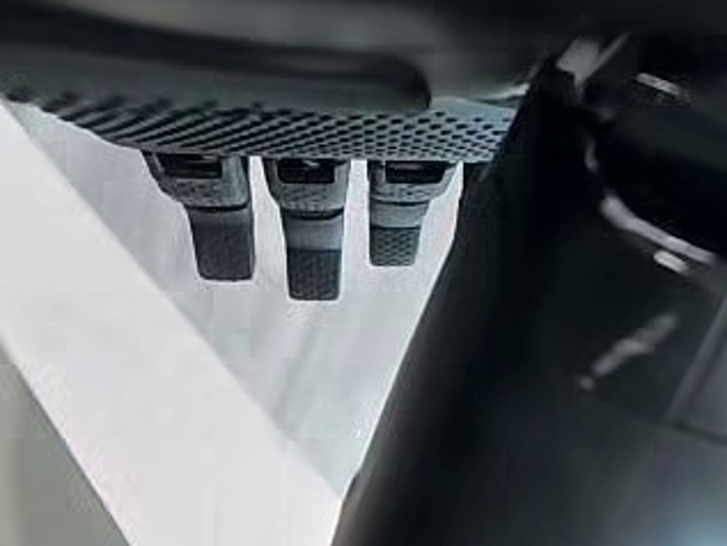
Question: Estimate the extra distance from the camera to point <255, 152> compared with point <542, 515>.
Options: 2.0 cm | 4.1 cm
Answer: 4.1 cm

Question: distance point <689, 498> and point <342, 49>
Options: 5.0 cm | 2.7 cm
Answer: 5.0 cm

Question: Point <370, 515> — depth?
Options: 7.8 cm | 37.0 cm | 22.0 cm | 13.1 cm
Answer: 7.8 cm

